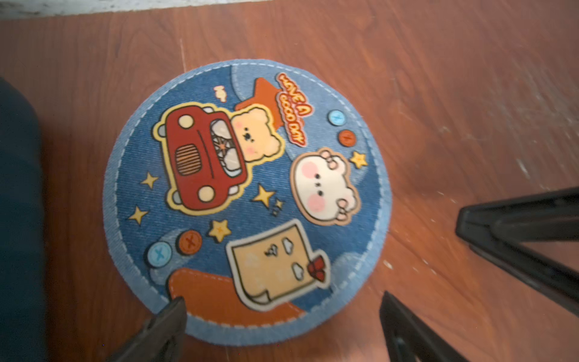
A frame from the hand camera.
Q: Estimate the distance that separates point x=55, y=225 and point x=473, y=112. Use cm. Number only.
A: 31.1
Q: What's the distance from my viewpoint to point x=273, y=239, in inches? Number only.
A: 4.9
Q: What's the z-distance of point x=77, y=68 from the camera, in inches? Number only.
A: 5.9
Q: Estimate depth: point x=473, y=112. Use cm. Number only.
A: 17.5
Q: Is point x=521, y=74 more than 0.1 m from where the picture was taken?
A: yes
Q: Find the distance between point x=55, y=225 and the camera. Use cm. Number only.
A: 11.7
